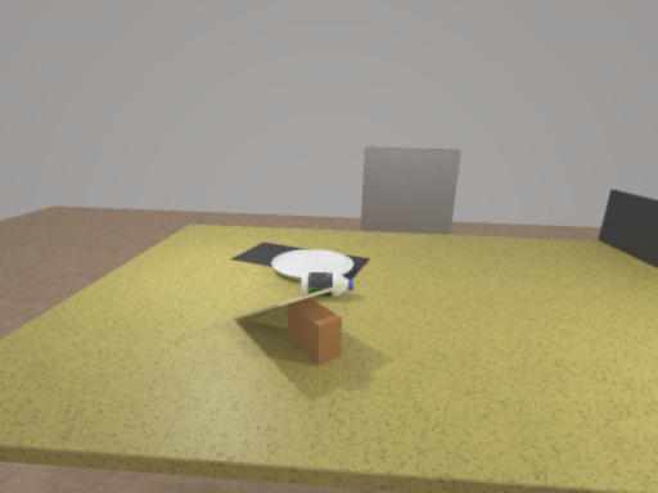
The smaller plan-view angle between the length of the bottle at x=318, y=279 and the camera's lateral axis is 1°.
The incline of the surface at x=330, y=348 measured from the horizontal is 90°.
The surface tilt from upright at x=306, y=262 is 88°.
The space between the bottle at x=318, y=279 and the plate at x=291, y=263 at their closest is 2.9 centimeters.
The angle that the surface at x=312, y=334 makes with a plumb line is 0°.
